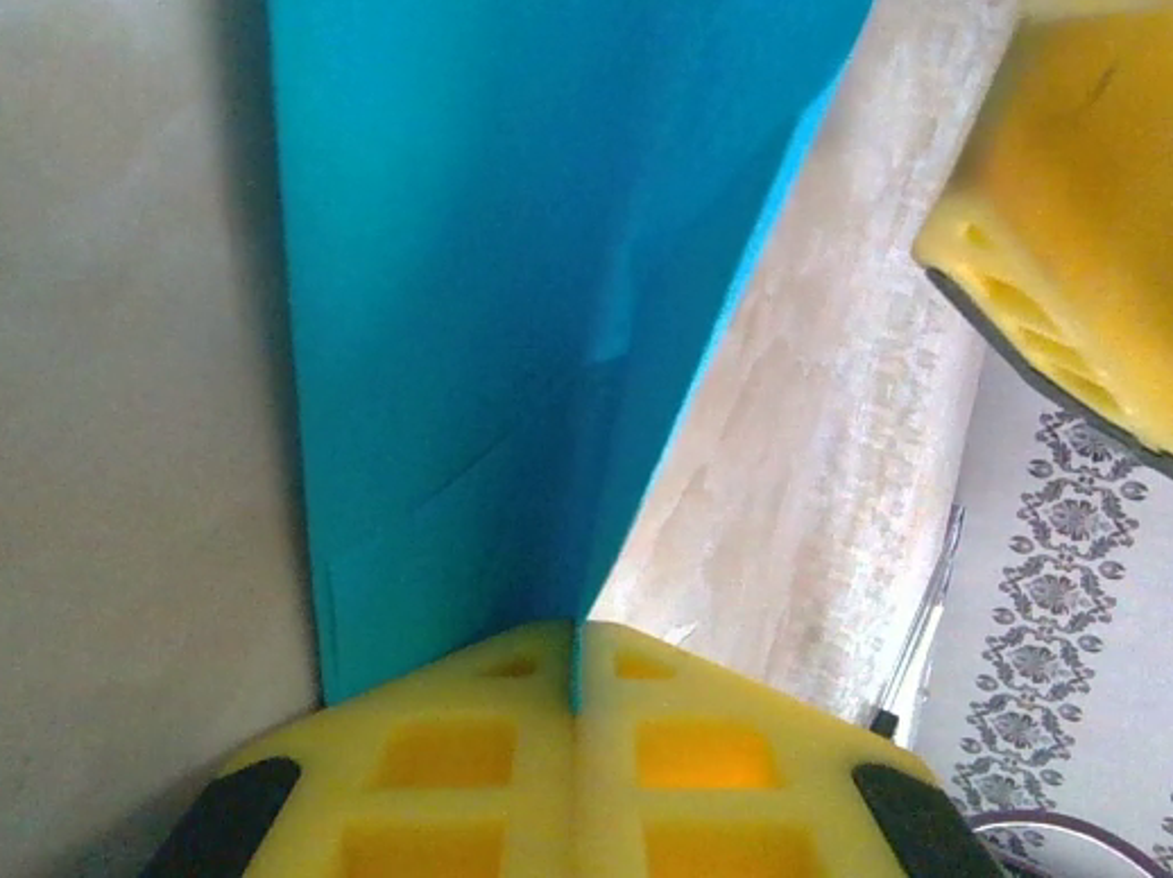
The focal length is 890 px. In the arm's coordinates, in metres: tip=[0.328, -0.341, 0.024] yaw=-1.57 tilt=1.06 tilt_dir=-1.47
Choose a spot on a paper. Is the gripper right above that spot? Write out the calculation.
Paper: at (537, 200)
Spot straight below the gripper: (506, 640)
Offset right in the picture ≈ -0.002 m
Offset up in the picture ≈ 0.049 m
Picture right, in the arm's axes = (cos(yaw), sin(yaw)) = (cos(-1.57), sin(-1.57)) = (0.001, -1.000)
Picture up, in the arm's axes = (-sin(yaw), cos(yaw)) = (1.000, 0.001)
Move = offset right × picture right + offset up × picture up = -0.002 × (0.001, -1.000) + 0.049 × (1.000, 0.001) = (0.049, 0.002) m
Target = tip + move = (0.328, -0.341) + (0.049, 0.002) = (0.377, -0.339) m
Length of the move = √(0.049² + 0.002²) = 0.049 m
Lined up (within 0.02 m)? 0.049 ≥ 0.02, so no
